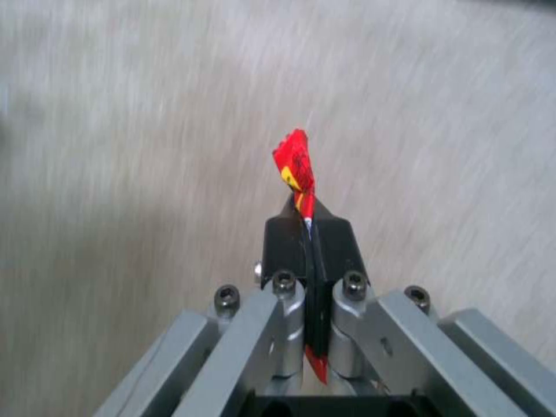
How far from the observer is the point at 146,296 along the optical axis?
0.16m

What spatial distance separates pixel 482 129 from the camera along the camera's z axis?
0.678 feet

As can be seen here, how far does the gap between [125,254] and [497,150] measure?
0.26 meters

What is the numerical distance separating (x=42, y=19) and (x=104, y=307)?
0.21 meters

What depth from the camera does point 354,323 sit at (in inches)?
3.53

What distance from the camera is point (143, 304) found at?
0.16 meters

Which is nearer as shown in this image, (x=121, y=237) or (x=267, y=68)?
(x=121, y=237)

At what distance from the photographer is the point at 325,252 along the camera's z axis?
0.353 ft

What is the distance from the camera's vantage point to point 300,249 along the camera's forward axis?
0.11 m

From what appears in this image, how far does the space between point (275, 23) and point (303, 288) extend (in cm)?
21.6

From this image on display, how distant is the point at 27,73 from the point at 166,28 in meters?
0.11

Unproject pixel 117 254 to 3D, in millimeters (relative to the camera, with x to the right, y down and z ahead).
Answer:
(-97, 22, 169)

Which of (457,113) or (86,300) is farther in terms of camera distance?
(457,113)

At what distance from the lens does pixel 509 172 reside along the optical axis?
0.19 metres

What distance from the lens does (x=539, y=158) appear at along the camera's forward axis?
7.64 inches

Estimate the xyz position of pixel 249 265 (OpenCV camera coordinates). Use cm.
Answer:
(-1.8, 2.7, 17.3)
